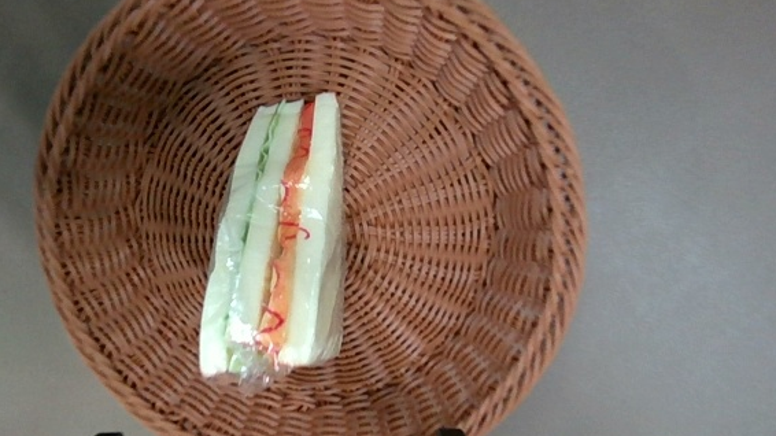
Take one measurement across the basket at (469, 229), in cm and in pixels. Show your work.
True span ~ 28.7 cm
Edge pixels: (36, 213), (584, 213)
Span in the image = 584 - 36 = 548 px
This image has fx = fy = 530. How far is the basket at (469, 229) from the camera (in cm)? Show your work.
Distance = focal length * true span / span in the image = 530 * 28.7 / 548 = 27.8 cm
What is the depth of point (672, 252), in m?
0.309
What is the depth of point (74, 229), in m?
0.301
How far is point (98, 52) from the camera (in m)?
0.262
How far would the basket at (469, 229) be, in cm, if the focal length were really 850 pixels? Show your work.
Distance = focal length * true span / span in the image = 850 * 28.7 / 548 = 44.5 cm
